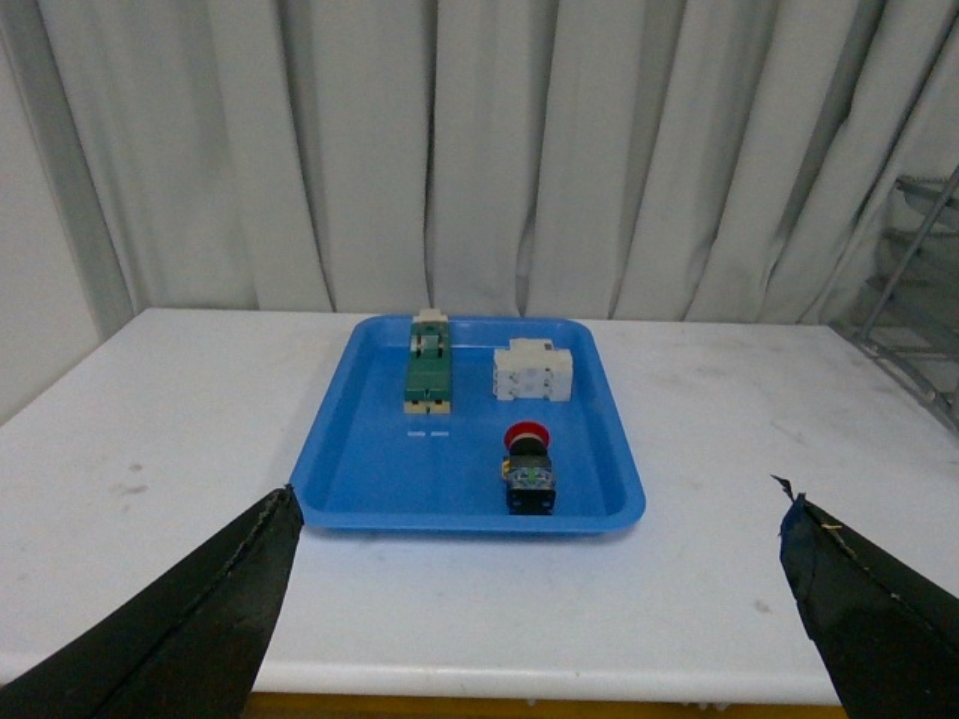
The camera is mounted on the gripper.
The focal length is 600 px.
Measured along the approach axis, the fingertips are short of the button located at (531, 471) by 280 millimeters.
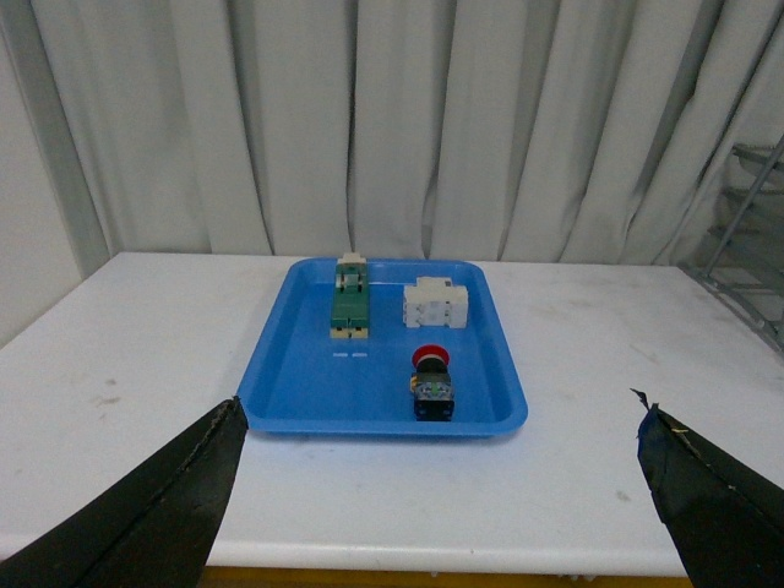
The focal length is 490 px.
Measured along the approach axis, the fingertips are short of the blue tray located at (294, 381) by 324 millimeters.
